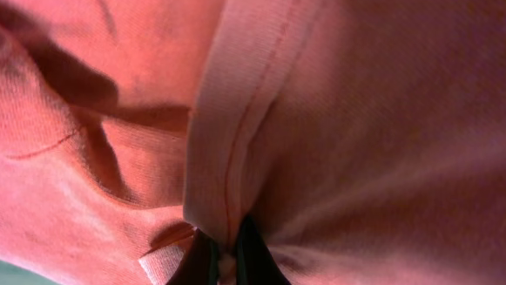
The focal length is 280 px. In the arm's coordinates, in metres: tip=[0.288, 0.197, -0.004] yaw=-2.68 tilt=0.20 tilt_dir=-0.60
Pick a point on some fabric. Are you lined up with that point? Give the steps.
Fabric: pixel (171, 107)
Spot straight below the gripper: (225, 241)
Offset right in the picture ≈ -0.017 m
Offset up in the picture ≈ 0.045 m
Picture right, in the arm's axes = (cos(yaw), sin(yaw)) = (cos(-2.68), sin(-2.68)) = (-0.895, -0.445)
Picture up, in the arm's axes = (-sin(yaw), cos(yaw)) = (0.445, -0.895)
Move = offset right × picture right + offset up × picture up = -0.017 × (-0.895, -0.445) + 0.045 × (0.445, -0.895) = (0.035, -0.033) m
Goal = tip + move = (0.288, 0.197) + (0.035, -0.033) = (0.323, 0.164) m
Length of the move = √(0.035² + (-0.033)²) = 0.048 m
Lined up (within 0.02 m)? 0.048 ≥ 0.02, so no
